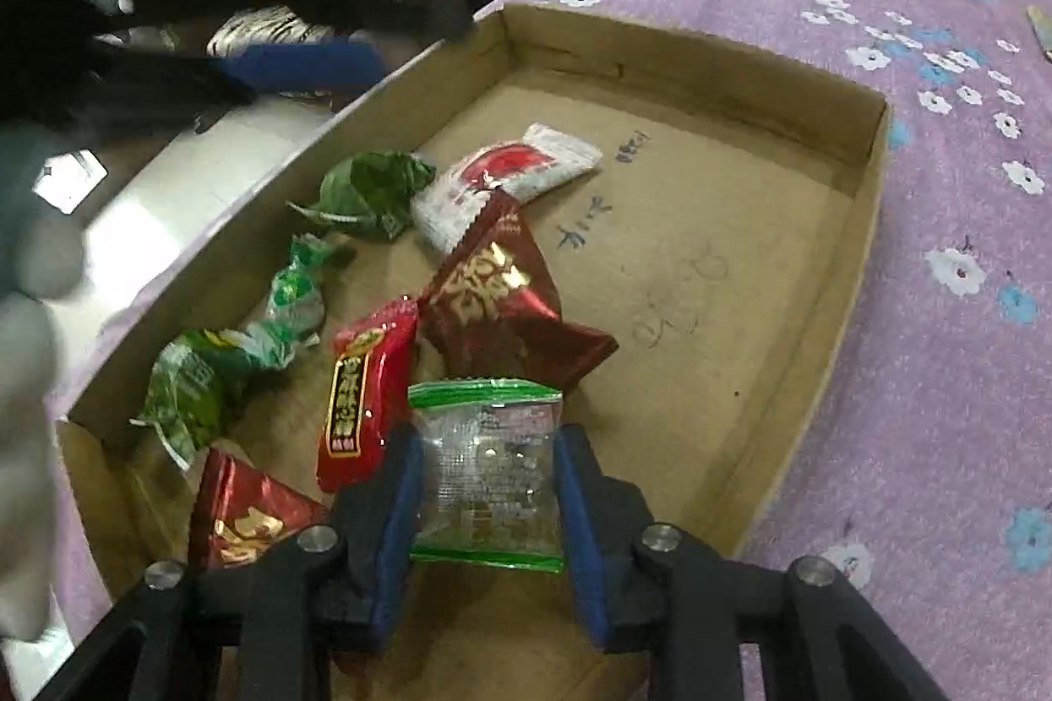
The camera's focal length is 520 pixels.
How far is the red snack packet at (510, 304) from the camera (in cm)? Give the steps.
Real size ≈ 3.7 cm
Edge pixels: (443, 354), (550, 276)
Apparent size = √((550 − 443)² + (354 − 276)²) = 132 px
Depth = focal length × real size ÷ apparent size = 520 × 3.7 ÷ 132 = 14.6 cm
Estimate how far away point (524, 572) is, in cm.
12.4
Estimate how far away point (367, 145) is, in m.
0.226
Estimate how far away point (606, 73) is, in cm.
23.2
